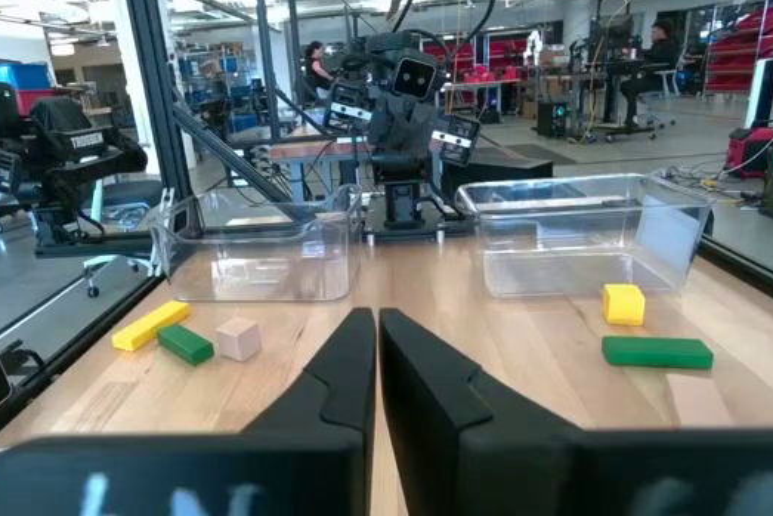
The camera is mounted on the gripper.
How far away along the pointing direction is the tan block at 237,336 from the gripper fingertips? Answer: approx. 0.292 meters
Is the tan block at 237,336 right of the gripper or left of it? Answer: left
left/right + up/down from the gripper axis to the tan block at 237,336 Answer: 0.104 meters to the left, then 0.181 meters down
